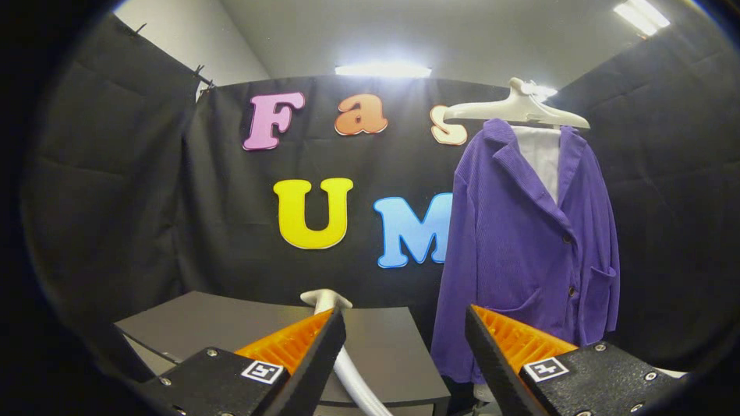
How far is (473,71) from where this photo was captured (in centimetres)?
228.3

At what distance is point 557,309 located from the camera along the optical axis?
1.177 feet

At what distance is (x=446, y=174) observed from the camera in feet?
3.317

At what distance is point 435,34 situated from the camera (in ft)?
5.665

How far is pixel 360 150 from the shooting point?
1032 mm

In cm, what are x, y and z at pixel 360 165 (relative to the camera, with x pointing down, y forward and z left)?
(-19.7, 102.6, 4.0)

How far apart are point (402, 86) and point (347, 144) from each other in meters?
0.422

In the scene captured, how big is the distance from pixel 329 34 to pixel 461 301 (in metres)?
2.442

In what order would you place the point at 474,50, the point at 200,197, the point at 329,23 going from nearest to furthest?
the point at 200,197
the point at 329,23
the point at 474,50

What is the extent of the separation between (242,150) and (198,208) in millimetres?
328

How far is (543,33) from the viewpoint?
133.3 cm

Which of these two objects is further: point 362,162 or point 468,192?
point 362,162

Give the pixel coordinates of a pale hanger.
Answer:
(516, 111)

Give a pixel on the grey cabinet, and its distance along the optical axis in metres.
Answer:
(380, 356), 0.305 metres

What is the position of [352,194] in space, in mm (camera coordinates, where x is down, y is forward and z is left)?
(-61, 1010, 72)

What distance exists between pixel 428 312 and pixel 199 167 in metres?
1.164

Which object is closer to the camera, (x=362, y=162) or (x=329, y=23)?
(x=362, y=162)

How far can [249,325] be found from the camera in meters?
0.378

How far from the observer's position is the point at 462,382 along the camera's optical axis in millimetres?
372

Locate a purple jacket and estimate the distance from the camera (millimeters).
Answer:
[533,247], 399 millimeters
